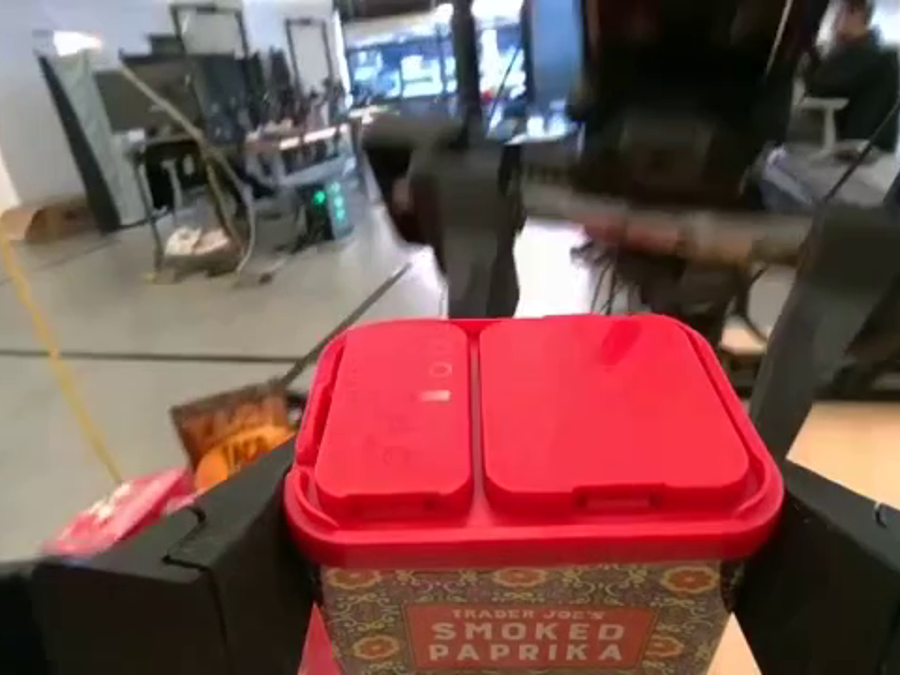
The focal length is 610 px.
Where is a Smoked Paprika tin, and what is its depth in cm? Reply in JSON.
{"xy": [533, 467], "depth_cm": 7.8}
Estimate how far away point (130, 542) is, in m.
0.066
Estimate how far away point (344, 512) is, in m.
0.077
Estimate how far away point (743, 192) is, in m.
0.171
